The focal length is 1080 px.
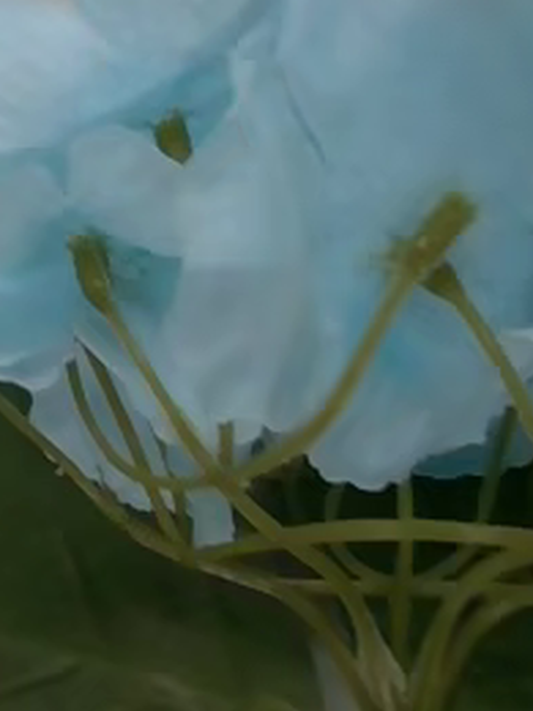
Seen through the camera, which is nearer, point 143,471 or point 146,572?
point 143,471

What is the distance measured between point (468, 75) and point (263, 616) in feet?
0.289

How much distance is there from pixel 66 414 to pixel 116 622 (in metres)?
0.043

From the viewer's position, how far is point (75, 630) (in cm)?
15.6

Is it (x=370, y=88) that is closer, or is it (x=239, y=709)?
(x=370, y=88)

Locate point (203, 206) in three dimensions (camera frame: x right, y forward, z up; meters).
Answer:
(-0.006, 0.106, 0.014)

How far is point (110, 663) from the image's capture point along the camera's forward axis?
156 mm

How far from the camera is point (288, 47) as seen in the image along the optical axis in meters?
0.104

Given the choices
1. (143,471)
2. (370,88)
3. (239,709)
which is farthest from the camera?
(239,709)

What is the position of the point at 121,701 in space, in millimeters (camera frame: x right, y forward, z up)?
(-22, 155, -52)

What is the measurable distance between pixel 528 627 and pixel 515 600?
0.050 ft

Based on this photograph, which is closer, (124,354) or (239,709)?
(124,354)

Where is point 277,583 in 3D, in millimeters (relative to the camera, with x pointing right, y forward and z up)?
(2, 151, -33)

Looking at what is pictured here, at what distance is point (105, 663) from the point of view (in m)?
0.156

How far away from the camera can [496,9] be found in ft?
0.334

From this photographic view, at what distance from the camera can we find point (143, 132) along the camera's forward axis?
0.354 ft

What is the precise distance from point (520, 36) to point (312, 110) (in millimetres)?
19

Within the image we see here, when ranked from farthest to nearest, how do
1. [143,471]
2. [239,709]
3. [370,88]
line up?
[239,709] > [143,471] > [370,88]

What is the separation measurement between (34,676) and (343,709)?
0.154 ft

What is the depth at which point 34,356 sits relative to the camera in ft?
0.377

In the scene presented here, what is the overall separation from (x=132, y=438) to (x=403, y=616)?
5.1 cm

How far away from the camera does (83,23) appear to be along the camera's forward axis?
109 millimetres

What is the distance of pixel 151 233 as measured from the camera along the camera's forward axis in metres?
0.108
